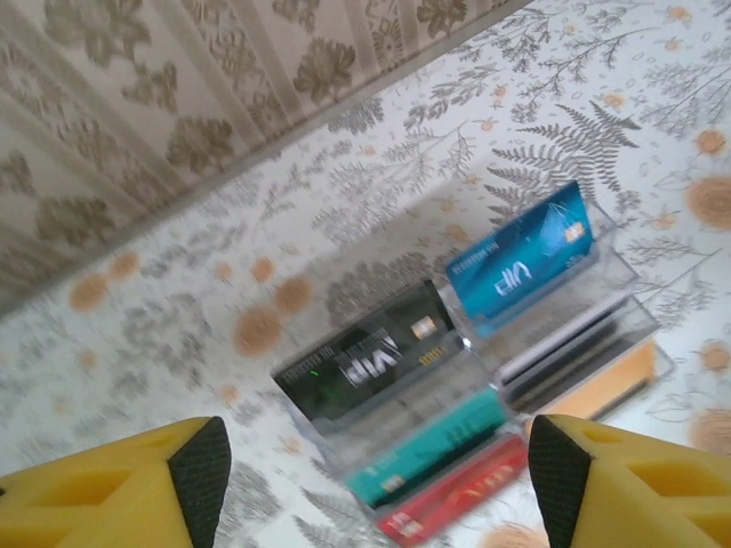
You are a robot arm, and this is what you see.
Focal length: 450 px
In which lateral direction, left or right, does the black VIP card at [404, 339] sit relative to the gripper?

right

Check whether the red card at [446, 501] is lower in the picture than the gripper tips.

yes

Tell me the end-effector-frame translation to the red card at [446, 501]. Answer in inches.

right 1.6 in, then down 5.9 in, then forward 3.8 in

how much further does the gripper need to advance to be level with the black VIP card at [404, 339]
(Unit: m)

0.125 m

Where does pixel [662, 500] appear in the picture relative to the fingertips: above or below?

below

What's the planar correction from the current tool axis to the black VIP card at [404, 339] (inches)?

right 0.6 in, then down 2.4 in

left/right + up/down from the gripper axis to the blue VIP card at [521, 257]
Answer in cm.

right 8.0 cm, then down 2.4 cm

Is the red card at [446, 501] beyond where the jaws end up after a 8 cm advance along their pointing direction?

yes

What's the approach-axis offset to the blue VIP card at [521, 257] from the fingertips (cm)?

15.1 cm

